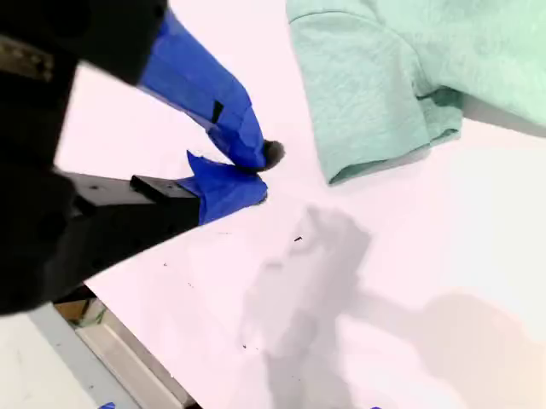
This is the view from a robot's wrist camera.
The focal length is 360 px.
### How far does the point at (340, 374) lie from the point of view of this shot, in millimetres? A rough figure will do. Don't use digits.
one hundred seventy-eight millimetres

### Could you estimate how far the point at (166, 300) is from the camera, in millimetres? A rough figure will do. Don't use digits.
two hundred fifty-two millimetres

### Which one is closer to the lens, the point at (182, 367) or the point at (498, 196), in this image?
the point at (498, 196)

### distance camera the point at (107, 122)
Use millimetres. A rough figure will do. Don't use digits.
three hundred fifteen millimetres

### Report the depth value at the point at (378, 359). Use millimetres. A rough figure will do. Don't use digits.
one hundred sixty-nine millimetres

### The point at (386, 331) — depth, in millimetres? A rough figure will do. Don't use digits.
one hundred sixty-eight millimetres

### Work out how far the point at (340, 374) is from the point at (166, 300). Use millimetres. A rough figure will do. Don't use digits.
one hundred thirty-three millimetres

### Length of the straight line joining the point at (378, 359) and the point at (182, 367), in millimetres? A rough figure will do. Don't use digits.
one hundred thirty-five millimetres

